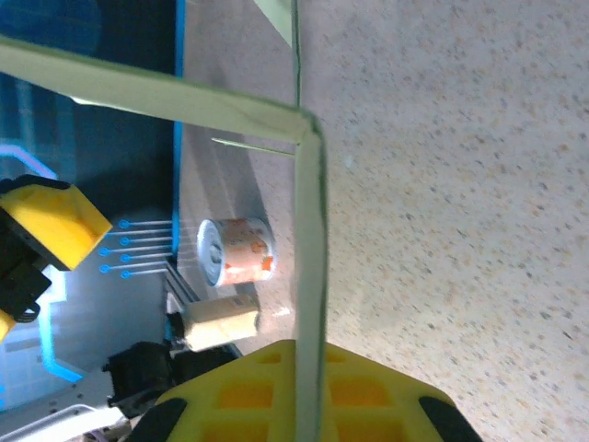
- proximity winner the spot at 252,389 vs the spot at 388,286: the spot at 252,389
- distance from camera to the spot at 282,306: 395 mm
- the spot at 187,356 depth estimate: 506 mm
